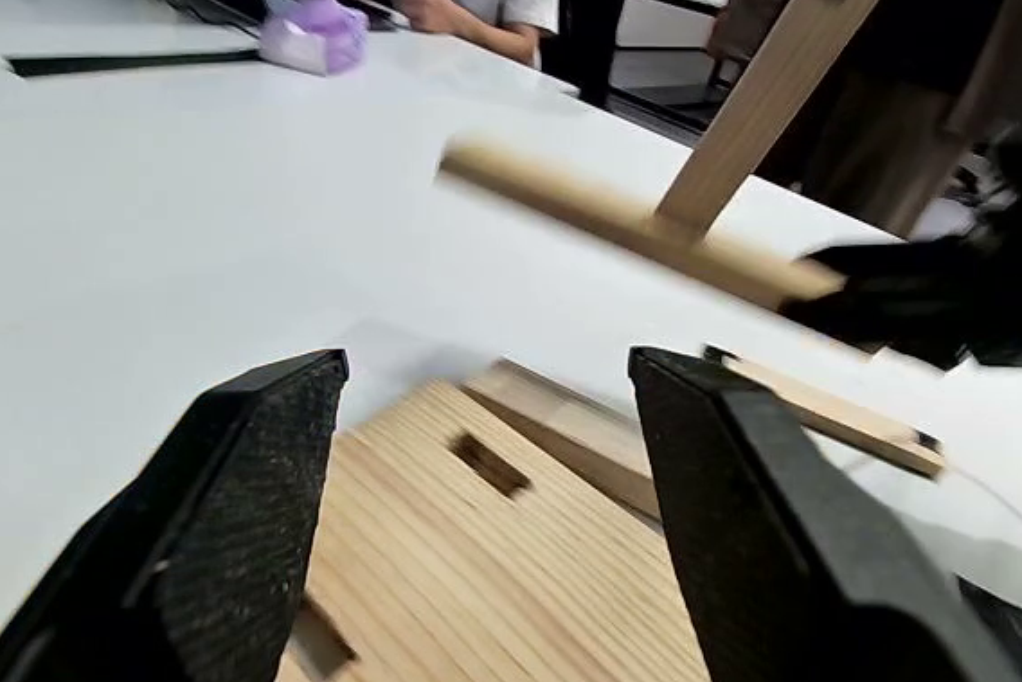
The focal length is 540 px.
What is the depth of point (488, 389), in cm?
25.5
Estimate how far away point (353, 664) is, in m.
0.150
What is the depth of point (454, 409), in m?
0.241
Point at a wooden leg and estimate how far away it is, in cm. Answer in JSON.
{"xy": [821, 20], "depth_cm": 17.7}
